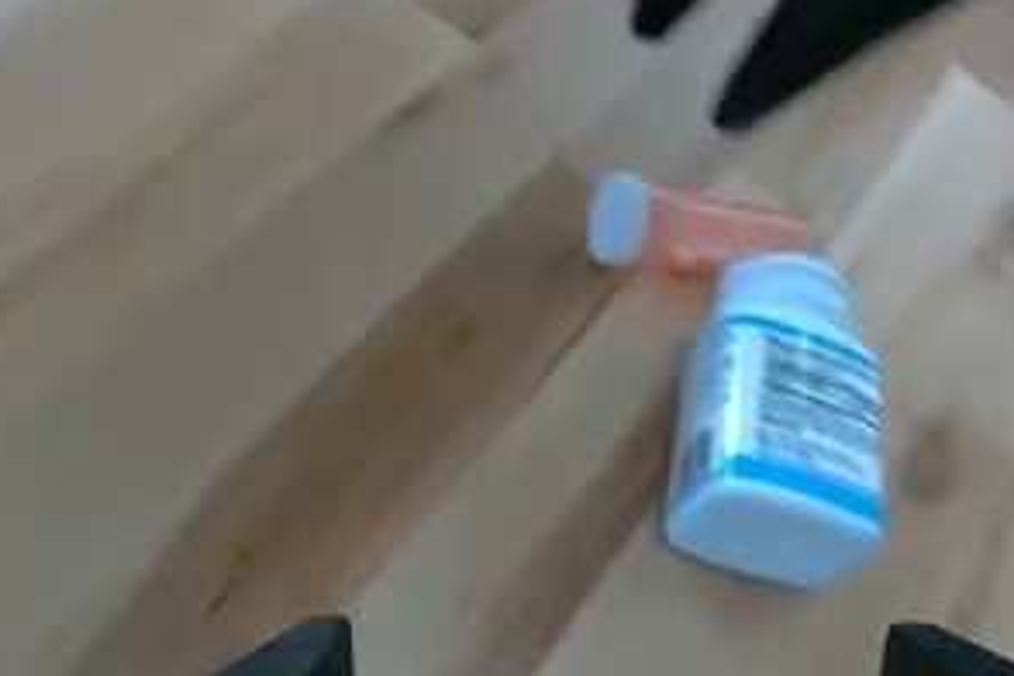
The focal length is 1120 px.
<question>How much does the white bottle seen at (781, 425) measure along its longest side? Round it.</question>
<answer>9 centimeters</answer>
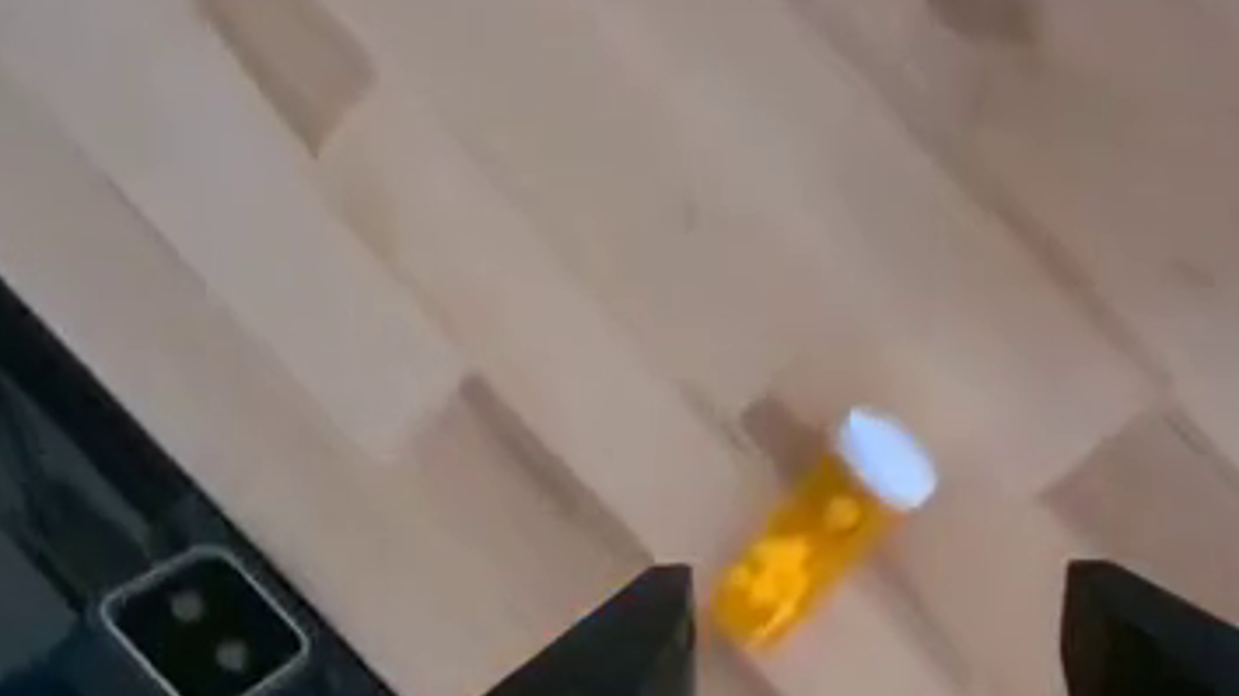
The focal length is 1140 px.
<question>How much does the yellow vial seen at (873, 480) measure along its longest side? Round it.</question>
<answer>7 centimeters</answer>
